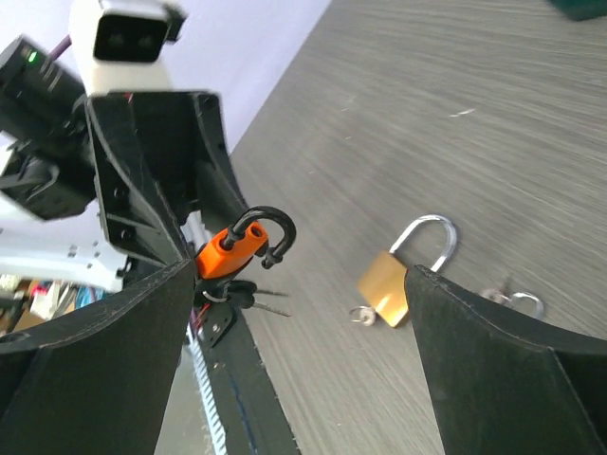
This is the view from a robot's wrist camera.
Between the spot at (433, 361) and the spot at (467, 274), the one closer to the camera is the spot at (433, 361).
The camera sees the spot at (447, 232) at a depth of 34.8 cm.
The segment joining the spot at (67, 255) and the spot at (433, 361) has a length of 50.4 cm.
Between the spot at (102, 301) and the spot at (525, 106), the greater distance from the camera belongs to the spot at (525, 106).
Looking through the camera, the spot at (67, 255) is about 48.0 cm away.
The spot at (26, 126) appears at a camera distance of 26.2 cm.
